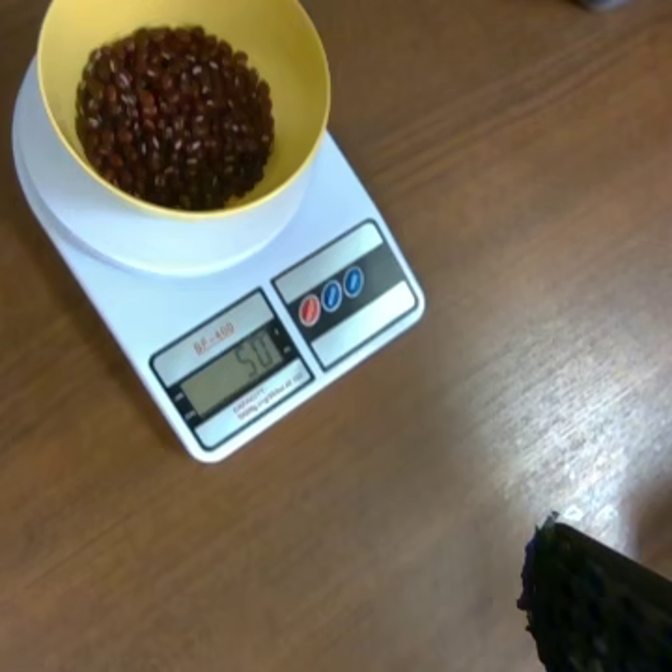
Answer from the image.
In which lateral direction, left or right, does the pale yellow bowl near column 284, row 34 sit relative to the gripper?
I'm going with right.

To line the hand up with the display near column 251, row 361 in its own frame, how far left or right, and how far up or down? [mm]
Go 2 mm left and 74 mm down.

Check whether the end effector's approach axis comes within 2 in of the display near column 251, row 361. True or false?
False.

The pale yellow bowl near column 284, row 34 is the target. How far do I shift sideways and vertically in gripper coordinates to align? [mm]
Move 13 mm right and 75 mm up.

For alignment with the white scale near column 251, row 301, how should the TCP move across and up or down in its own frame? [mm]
Go 2 mm left and 47 mm down.

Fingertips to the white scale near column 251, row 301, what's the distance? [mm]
The white scale near column 251, row 301 is 217 mm away.

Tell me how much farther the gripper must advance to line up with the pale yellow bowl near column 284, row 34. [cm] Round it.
About 23 cm along the axis.

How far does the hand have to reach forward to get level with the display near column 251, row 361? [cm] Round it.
Roughly 20 cm ahead of the tips.

